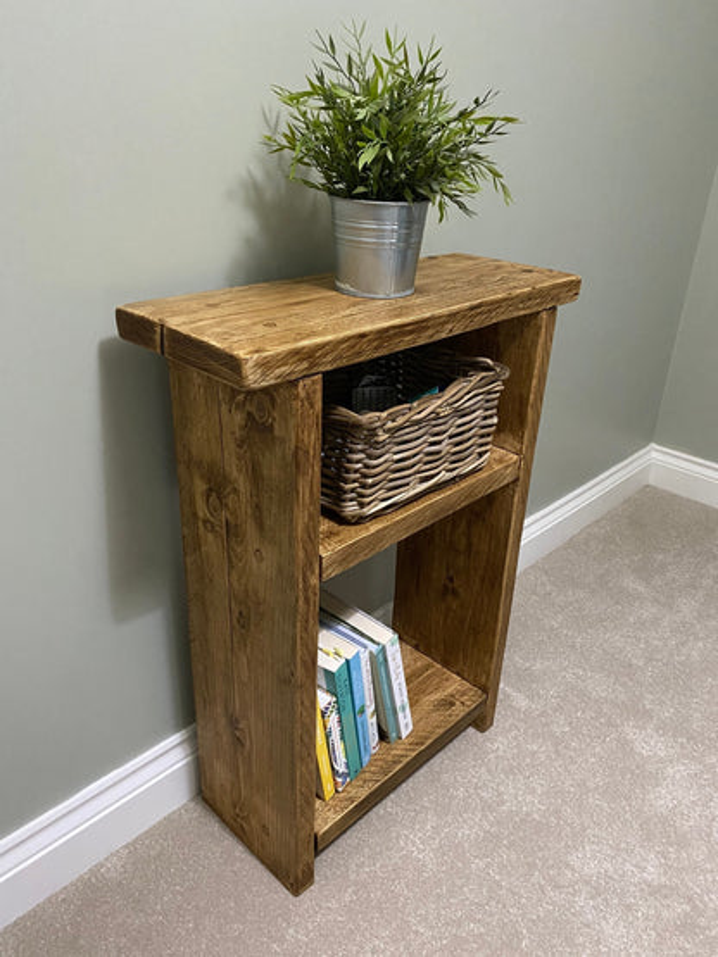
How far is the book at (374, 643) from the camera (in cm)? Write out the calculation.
Opposite edges: (326, 593), (411, 732)
Physical span ≈ 26.9 cm
Span in pixels = √((411 − 326)² + (732 − 593)²) = 163 px
Focal length ≈ 770 px
Depth = focal length × physical span / span in pixels = 770 × 26.9 / 163 = 127.1 cm
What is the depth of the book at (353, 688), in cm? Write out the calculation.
Opposite edges: (320, 627), (369, 760)
Physical span ≈ 22.1 cm
Span in pixels = √((369 − 320)² + (760 − 627)²) = 142 px
Depth = focal length × physical span / span in pixels = 770 × 22.1 / 142 = 119.8 cm
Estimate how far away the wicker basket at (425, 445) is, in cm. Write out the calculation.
Opposite edges: (321, 431), (496, 431)
Physical span ≈ 24.2 cm
Span in pixels = 496 − 321 = 175 px
Depth = focal length × physical span / span in pixels = 770 × 24.2 / 175 = 106.5 cm
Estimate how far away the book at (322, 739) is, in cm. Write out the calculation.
Opposite edges: (317, 693), (328, 800)
Physical span ≈ 16.8 cm
Span in pixels = √((328 − 317)² + (800 − 693)²) = 108 px
Depth = focal length × physical span / span in pixels = 770 × 16.8 / 108 = 119.8 cm
